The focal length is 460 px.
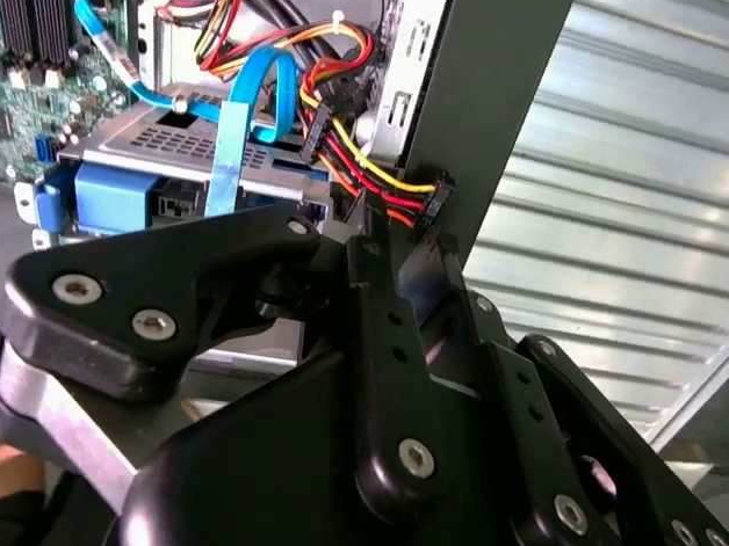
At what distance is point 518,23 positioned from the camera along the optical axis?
0.140 m

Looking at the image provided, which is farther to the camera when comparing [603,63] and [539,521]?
[603,63]

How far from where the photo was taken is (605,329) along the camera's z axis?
436 mm

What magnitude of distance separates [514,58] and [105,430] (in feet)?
0.486

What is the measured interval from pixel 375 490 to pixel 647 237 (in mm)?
403

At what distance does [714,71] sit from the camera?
310mm

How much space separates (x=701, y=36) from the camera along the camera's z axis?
0.975ft

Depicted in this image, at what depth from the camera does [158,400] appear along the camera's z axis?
0.069m

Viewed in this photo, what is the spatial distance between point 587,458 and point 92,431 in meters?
0.095

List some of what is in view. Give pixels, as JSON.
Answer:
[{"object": "cables", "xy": [345, 155]}]

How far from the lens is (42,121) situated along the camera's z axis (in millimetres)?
293

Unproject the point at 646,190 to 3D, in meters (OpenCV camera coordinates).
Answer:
(0.222, -0.065, 0.359)

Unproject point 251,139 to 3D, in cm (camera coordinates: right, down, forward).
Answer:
(-5.9, -6.9, 23.7)

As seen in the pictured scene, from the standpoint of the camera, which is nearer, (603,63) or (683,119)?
(603,63)

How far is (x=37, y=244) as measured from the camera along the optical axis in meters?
0.191

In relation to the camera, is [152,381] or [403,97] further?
[403,97]

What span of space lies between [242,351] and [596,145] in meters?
0.290

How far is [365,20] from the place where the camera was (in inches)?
10.90
